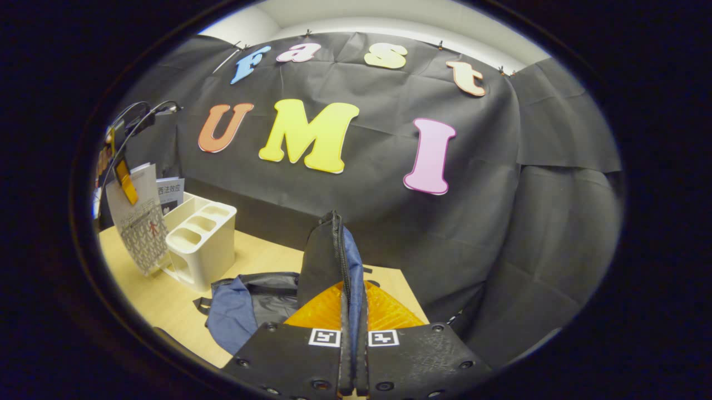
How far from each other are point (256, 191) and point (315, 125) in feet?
1.215

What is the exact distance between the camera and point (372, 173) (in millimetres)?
592

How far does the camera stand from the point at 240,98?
570 millimetres

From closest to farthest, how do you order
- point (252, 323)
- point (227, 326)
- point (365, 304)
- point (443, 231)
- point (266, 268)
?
point (365, 304), point (227, 326), point (252, 323), point (266, 268), point (443, 231)

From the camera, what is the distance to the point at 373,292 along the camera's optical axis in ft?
0.388

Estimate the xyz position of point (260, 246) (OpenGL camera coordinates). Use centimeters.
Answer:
(-35.9, -13.3, -64.9)

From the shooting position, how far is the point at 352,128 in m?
0.576

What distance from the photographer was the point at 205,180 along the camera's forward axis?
2.079 ft

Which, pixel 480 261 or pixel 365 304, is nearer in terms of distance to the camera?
pixel 365 304

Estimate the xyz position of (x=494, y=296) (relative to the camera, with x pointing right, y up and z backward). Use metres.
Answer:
(0.554, -0.352, -0.467)

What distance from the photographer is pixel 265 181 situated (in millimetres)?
641

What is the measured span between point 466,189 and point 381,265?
46.3 cm

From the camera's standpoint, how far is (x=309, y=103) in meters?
0.573

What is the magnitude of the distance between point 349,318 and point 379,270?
64.3cm

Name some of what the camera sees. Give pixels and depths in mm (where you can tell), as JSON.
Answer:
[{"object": "bookshelf", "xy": [200, 244], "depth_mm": 278}, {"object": "book", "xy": [139, 228]}, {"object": "bag", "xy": [245, 311], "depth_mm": 304}]

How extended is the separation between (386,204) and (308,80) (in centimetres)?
67.9

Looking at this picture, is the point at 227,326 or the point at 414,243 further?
the point at 414,243

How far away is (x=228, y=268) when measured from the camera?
1.435 ft
